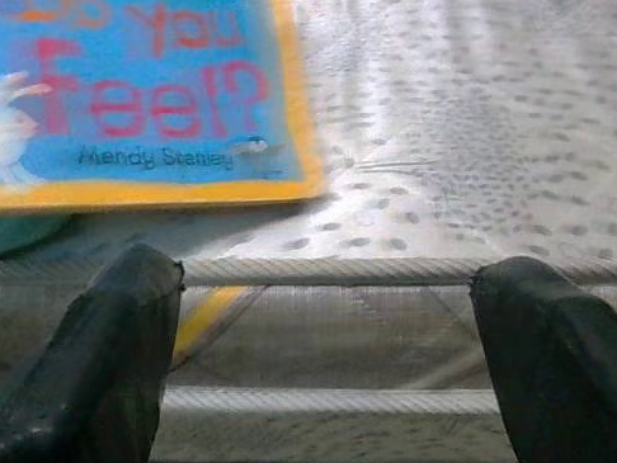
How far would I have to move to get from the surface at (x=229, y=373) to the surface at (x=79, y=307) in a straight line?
176mm

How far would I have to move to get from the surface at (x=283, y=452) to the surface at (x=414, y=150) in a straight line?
194mm

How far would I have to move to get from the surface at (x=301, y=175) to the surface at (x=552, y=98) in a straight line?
162mm

